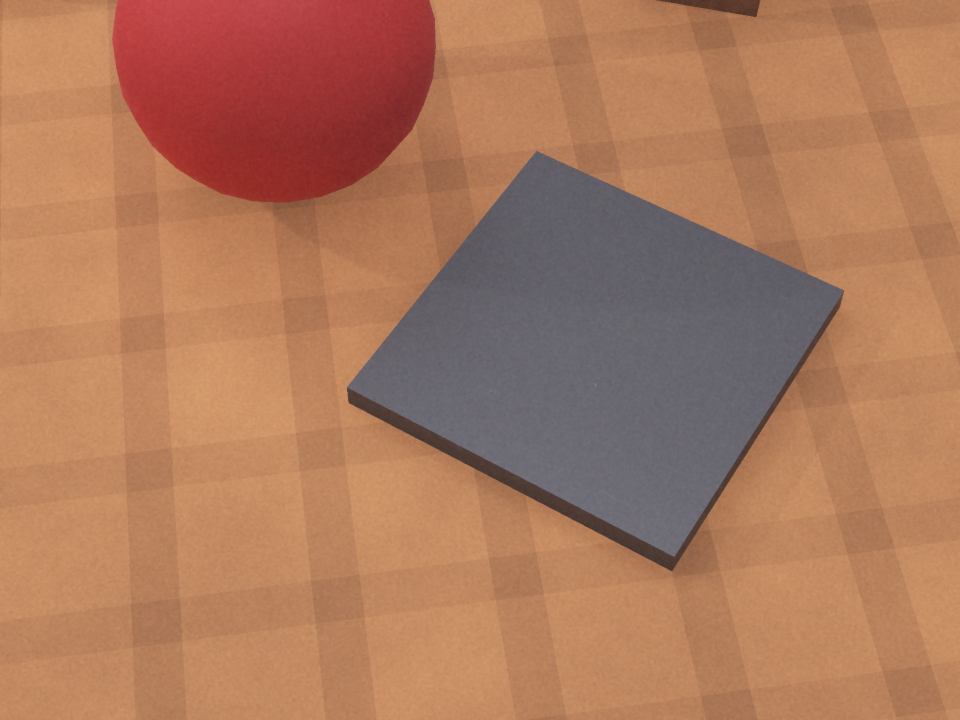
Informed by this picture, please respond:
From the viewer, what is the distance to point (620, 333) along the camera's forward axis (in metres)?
0.425

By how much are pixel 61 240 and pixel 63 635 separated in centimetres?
10.7

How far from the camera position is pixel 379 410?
0.416 meters

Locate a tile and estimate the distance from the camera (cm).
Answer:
(599, 356), 42.2 cm

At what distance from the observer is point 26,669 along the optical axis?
0.384m

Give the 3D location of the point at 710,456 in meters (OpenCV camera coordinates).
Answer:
(0.050, 0.021, 0.406)

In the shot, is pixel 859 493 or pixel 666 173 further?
pixel 666 173

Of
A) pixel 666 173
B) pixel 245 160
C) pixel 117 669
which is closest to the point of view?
pixel 117 669

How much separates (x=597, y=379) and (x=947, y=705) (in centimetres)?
10.2

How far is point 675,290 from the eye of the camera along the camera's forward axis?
0.432m

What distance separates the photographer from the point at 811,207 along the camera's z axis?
455mm

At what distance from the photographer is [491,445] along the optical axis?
40.8 centimetres

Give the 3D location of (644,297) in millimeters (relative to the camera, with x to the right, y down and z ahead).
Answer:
(38, -14, 431)

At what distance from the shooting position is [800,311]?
42.9 centimetres

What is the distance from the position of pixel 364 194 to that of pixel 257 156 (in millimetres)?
47

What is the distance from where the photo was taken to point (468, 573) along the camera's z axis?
15.60 inches

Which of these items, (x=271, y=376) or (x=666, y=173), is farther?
(x=666, y=173)
